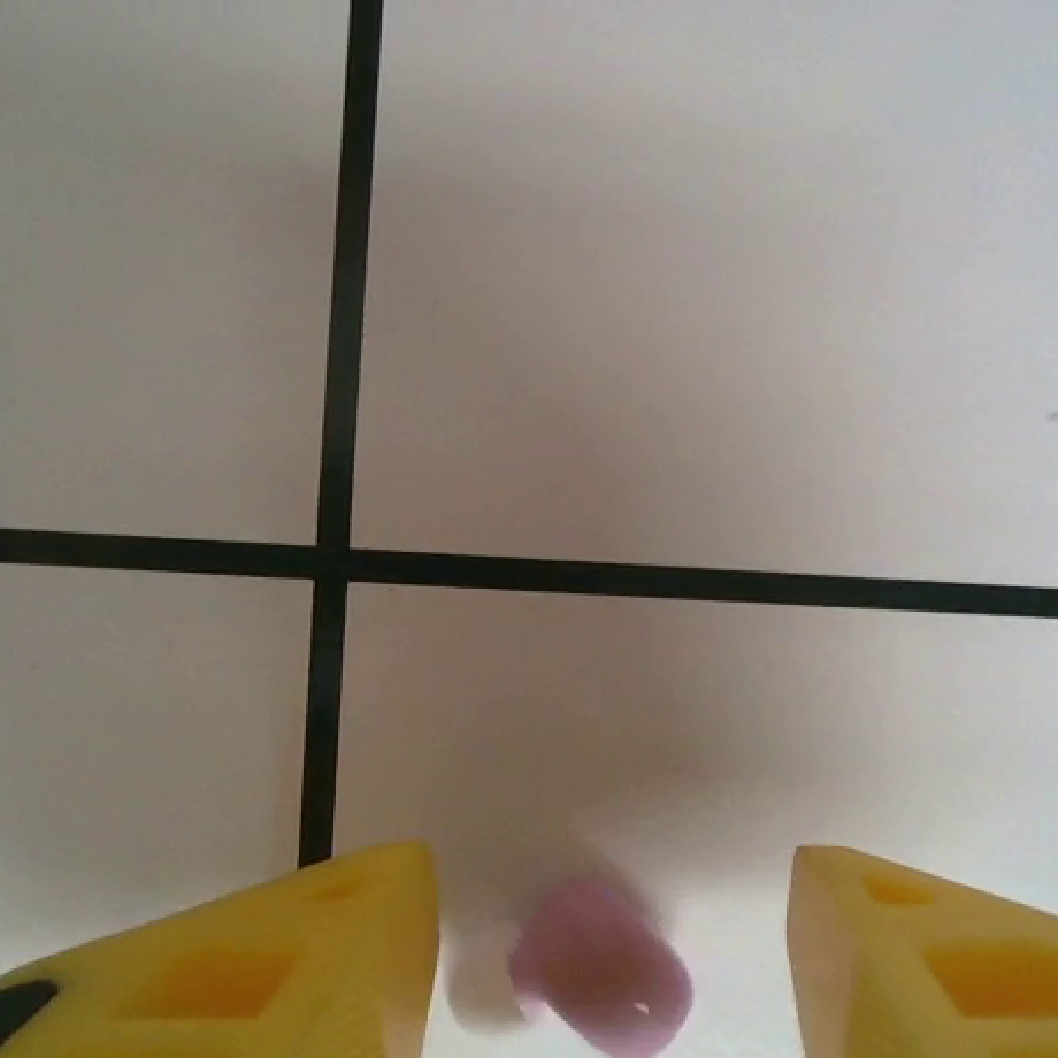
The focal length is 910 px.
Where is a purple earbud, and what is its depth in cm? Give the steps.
Location: (603, 992)
Edges: (532, 914), (686, 1015)
Apparent span = sqrt((686 - 532)^2 + (1015 - 914)^2) = 184 px
Actual span ≈ 2.3 cm
Depth = focal length * actual span / apparent span = 910 * 2.3 / 184 = 11.4 cm
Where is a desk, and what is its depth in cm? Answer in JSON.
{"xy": [741, 323], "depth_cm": 11.5}
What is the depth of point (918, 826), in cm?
11.8
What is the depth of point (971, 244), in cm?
11.9
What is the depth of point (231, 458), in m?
0.11
